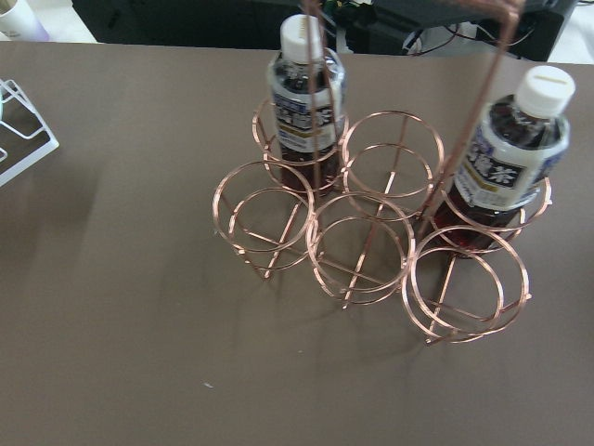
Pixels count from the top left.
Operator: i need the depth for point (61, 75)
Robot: 23.5 inches
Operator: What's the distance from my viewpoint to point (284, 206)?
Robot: 19.4 inches
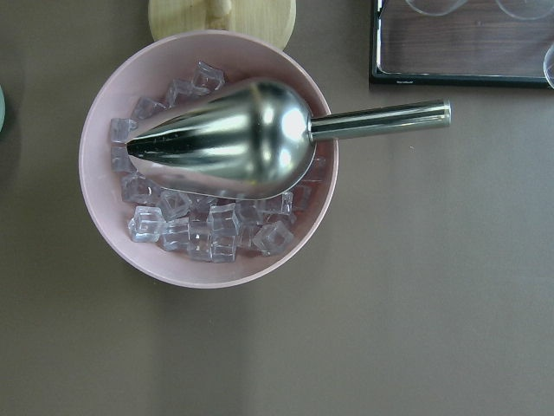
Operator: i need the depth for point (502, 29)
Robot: 15.7 inches
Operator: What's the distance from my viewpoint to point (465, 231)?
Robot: 15.4 inches
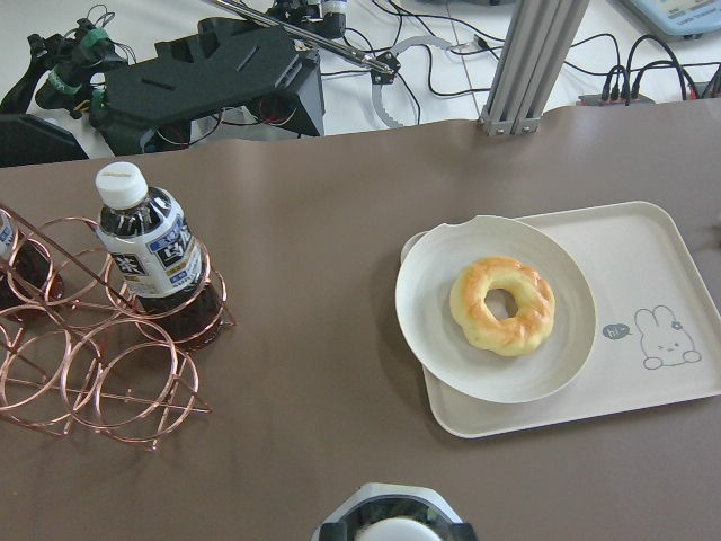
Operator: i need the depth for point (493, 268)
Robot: 20.5 inches
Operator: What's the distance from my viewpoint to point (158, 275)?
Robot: 16.1 inches
